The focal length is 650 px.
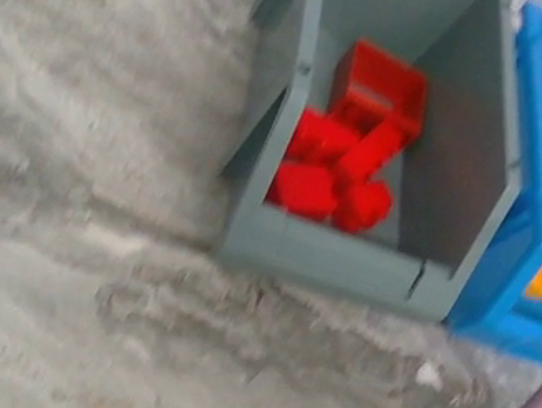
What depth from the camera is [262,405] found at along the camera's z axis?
37.5 cm

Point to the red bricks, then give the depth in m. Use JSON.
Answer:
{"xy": [338, 155], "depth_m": 0.446}

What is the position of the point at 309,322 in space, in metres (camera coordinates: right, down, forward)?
(0.025, 0.076, 0.413)

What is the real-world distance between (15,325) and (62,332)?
0.075ft

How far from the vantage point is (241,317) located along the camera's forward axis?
395 mm

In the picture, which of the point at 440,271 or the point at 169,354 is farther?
the point at 440,271

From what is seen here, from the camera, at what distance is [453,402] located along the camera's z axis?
43.2 cm

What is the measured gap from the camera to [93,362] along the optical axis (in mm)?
349

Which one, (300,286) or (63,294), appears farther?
(300,286)

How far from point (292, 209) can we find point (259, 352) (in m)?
0.09

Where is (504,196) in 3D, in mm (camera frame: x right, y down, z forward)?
(137, -4, 375)

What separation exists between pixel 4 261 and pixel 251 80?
0.705 ft

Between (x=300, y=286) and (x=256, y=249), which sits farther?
(x=300, y=286)

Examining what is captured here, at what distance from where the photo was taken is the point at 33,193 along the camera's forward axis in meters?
0.38

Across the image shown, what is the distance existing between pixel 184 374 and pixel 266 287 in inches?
3.07

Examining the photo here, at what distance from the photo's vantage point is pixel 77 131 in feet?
1.33

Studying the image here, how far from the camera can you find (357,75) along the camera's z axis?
50.5 cm

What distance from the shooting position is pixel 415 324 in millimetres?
447
